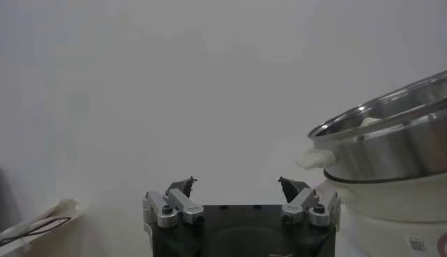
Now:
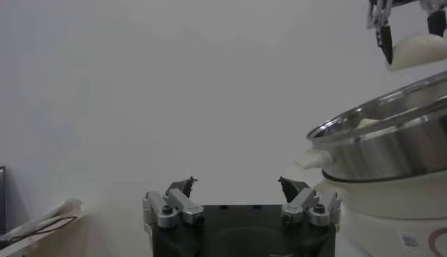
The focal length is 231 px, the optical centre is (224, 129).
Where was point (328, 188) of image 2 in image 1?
[330, 188]
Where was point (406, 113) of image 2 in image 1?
[413, 110]
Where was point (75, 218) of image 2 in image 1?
[69, 219]
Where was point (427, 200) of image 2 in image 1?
[435, 202]
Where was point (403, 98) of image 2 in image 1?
[408, 97]
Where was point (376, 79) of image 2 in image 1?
[378, 78]
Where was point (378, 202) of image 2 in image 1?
[382, 204]
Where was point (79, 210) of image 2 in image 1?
[74, 211]
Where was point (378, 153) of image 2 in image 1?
[383, 152]
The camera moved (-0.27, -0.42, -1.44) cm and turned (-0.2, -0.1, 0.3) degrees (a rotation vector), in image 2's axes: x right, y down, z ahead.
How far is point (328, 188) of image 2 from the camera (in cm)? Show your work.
In image 1: (330, 188)
Lens distortion: small
Without the rotation = (330, 188) rotated by (0.2, 0.1, -0.3) degrees = (331, 187)
Shift in x = 331 − 328 = 3 px, too small to triangulate
Depth by eye ≈ 39.6 cm
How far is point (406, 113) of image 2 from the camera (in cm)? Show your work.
In image 1: (413, 110)
Lens distortion: small
Without the rotation = (413, 110) rotated by (0.2, 0.1, -0.3) degrees = (414, 108)
Shift in x = 414 − 406 = 8 px, too small to triangulate
Depth by eye ≈ 26.9 cm
